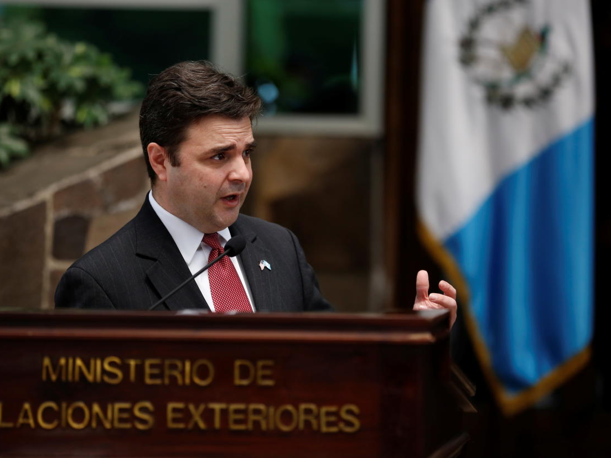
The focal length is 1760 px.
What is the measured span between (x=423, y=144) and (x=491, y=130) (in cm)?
32

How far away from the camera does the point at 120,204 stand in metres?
8.21

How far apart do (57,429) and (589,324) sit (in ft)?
17.4

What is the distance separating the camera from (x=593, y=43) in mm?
9081

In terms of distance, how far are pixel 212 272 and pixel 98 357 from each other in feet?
3.80

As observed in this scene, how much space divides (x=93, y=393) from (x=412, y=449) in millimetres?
595

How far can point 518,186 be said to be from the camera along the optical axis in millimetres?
8273

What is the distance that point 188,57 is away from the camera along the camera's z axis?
33.2 feet

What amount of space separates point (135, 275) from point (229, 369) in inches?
41.6

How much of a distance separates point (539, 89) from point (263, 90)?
1.91 metres

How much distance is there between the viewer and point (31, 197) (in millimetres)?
7894

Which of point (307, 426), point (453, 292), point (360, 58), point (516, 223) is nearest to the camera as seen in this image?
point (307, 426)

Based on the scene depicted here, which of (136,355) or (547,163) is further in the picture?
(547,163)

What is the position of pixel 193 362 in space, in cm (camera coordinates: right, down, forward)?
(-21, 25, 326)

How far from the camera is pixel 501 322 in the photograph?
27.0ft

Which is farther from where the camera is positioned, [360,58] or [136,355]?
[360,58]

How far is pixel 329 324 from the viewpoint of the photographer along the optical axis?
127 inches

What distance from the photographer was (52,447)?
10.6ft

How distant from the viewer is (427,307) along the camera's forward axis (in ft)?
13.9

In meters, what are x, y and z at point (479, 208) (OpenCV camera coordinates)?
(0.82, -0.10, 8.29)

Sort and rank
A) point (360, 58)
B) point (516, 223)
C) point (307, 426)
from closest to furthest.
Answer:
point (307, 426) → point (516, 223) → point (360, 58)

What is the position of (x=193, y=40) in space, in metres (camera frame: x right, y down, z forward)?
(-0.64, -1.08, 10.14)

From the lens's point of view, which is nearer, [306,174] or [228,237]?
[228,237]
